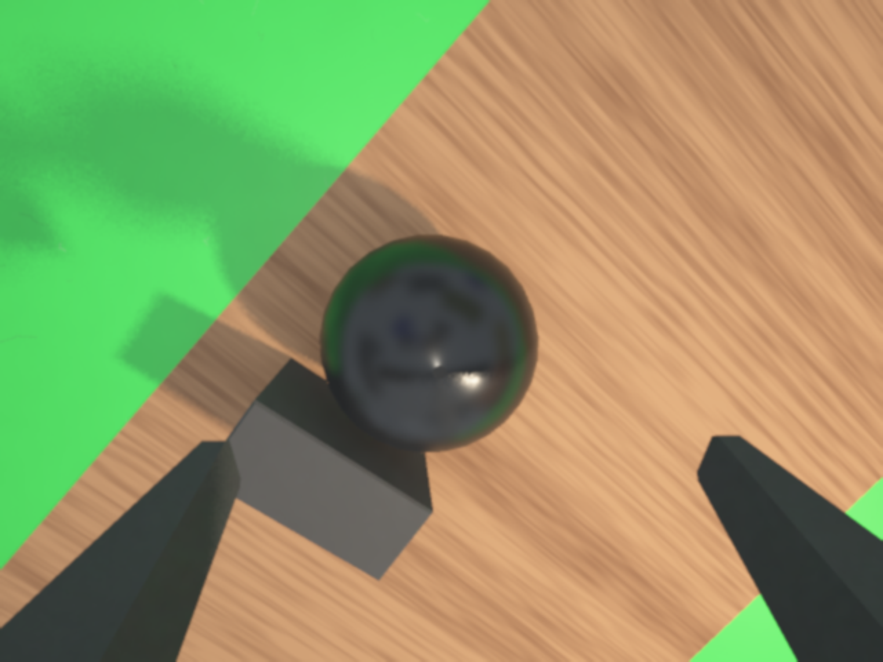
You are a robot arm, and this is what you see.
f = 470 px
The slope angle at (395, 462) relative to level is 90 degrees.
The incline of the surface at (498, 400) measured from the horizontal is 36 degrees.
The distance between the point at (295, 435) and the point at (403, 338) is 4.6 cm.
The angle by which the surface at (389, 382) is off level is 23 degrees.
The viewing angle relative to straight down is 12 degrees.
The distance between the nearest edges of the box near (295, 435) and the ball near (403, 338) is 0.6 cm.
